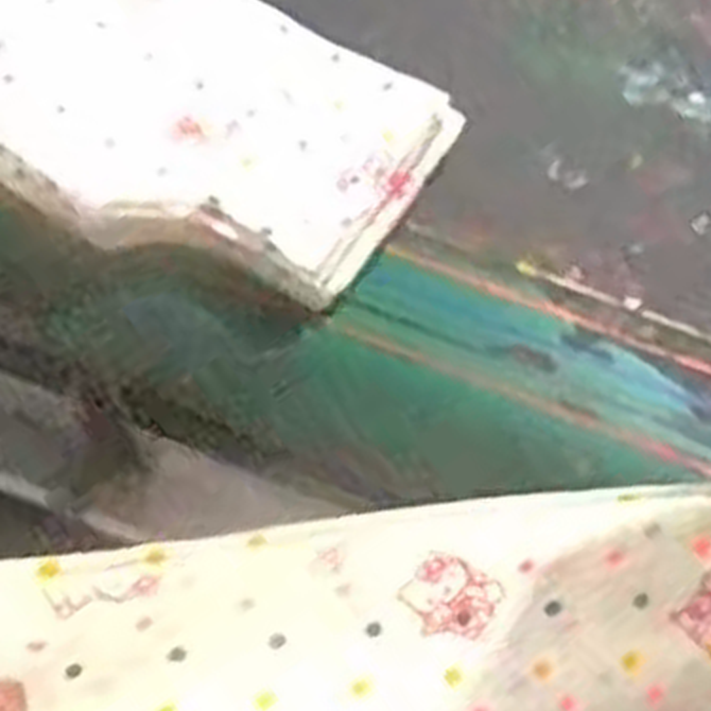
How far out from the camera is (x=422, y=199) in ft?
2.195

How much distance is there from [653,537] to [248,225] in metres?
0.263

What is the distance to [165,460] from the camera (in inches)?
23.81

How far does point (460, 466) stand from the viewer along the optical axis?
24.06 inches

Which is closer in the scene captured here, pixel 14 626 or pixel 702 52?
pixel 14 626

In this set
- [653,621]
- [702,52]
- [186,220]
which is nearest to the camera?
[653,621]

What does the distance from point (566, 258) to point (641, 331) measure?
51 mm

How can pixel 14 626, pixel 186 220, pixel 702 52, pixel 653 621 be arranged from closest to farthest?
1. pixel 14 626
2. pixel 653 621
3. pixel 186 220
4. pixel 702 52

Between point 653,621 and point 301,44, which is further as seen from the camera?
point 301,44

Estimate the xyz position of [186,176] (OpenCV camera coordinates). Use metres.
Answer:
(-0.076, -0.081, 0.637)

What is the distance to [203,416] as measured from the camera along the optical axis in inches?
24.62

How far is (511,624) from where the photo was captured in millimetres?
432

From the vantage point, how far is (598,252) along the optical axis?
655 mm

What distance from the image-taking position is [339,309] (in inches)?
25.38

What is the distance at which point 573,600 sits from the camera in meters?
0.435

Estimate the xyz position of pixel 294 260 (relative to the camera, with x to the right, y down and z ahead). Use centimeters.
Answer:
(-2.7, -4.2, 62.2)

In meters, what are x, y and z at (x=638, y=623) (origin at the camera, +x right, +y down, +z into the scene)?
(0.090, 0.085, 0.441)

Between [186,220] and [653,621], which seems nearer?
[653,621]

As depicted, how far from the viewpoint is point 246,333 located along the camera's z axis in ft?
2.123

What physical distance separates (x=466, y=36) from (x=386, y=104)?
0.084 metres

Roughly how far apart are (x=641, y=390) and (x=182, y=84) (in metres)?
0.257

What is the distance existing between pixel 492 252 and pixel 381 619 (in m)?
0.275

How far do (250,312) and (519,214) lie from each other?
0.137 m
